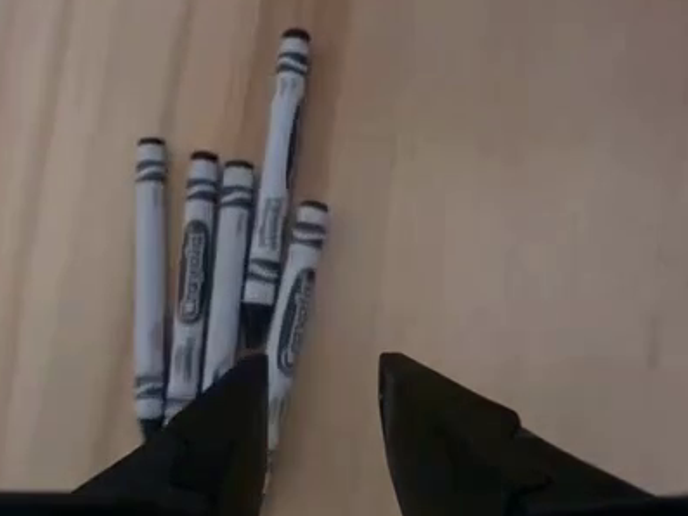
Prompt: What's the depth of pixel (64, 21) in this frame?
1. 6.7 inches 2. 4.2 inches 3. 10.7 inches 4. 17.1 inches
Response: 1.

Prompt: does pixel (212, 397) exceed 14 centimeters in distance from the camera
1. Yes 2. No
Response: 2.

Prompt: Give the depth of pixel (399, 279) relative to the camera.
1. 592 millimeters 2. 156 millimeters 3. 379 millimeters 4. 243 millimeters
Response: 2.

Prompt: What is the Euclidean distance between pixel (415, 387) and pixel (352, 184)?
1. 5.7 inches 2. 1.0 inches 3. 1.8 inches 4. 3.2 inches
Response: 4.

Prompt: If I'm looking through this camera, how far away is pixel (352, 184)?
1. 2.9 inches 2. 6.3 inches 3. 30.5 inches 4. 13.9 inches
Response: 2.

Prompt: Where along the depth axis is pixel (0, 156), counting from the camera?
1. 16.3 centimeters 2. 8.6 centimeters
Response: 1.

